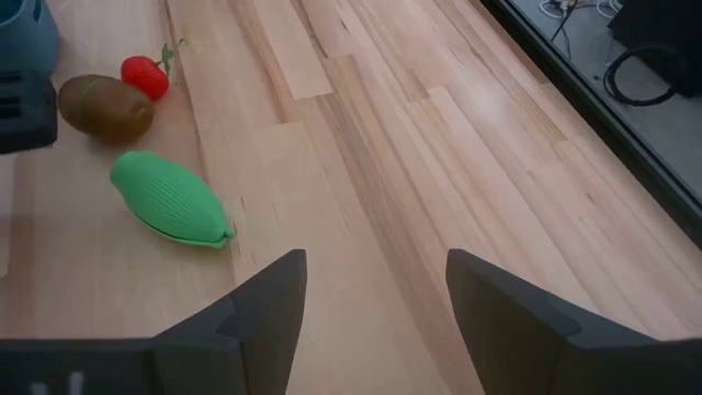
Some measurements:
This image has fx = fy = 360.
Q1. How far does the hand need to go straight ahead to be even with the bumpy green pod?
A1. About 5.0 inches, forward only.

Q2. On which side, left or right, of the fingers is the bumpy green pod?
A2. Hmm, left.

